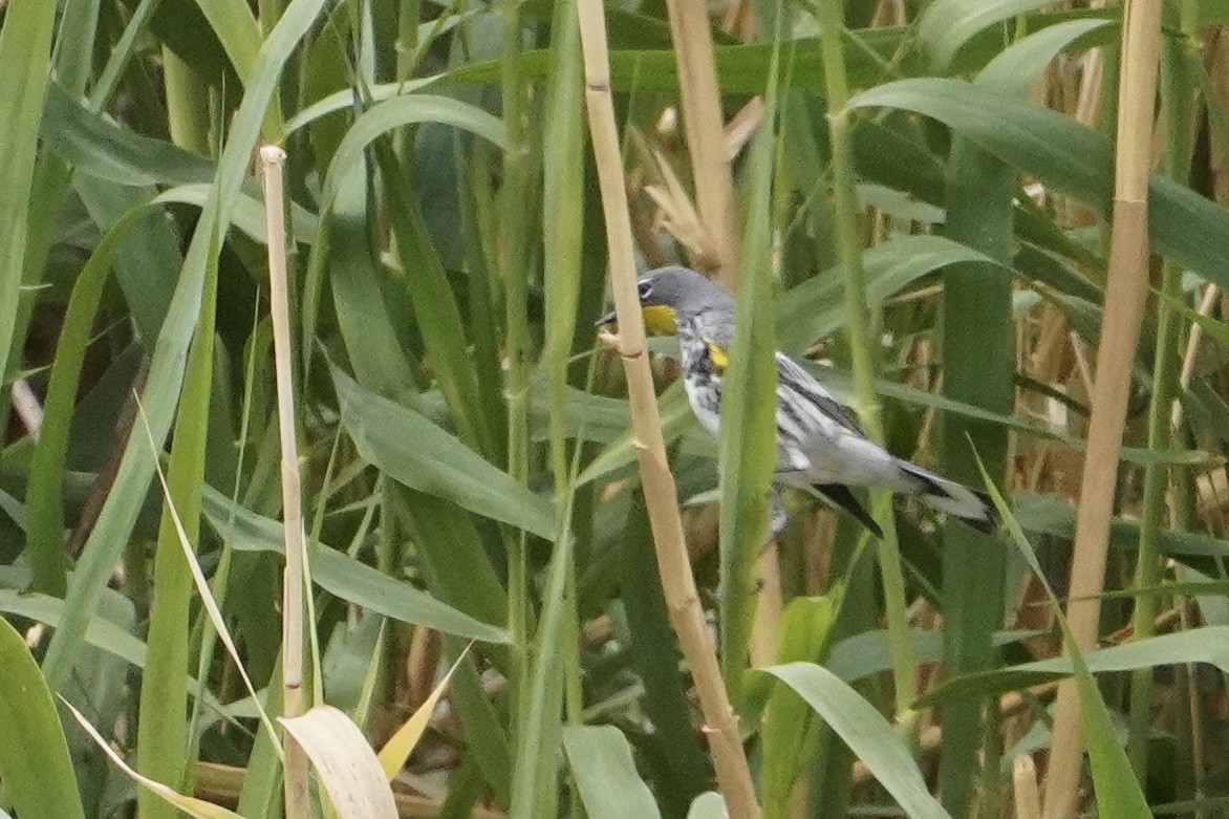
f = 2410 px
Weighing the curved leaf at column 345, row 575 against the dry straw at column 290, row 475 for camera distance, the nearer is the dry straw.
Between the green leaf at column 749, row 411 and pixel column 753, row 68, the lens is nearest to the green leaf at column 749, row 411.
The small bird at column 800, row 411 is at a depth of 82.9 cm.
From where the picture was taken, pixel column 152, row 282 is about 80.2 cm away.
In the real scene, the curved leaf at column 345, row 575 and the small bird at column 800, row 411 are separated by 18.6 cm, point to point.
